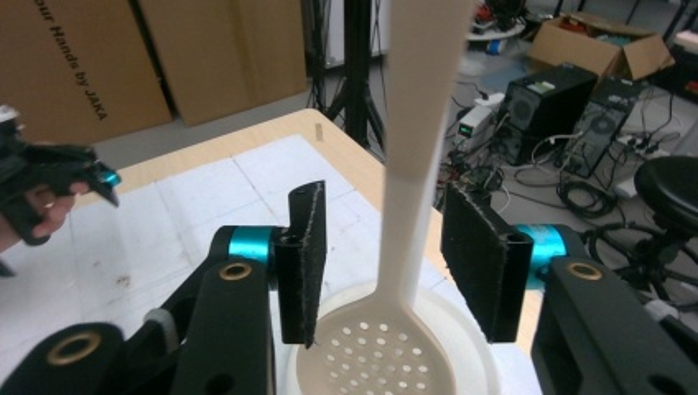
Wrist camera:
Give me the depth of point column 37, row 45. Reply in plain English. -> Estimated at 4.7 ft.
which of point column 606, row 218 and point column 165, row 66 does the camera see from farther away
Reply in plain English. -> Point column 165, row 66 is further away.
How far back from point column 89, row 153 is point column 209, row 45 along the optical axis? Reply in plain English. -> I'd say 4.5 ft.
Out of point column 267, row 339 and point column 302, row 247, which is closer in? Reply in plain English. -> point column 267, row 339
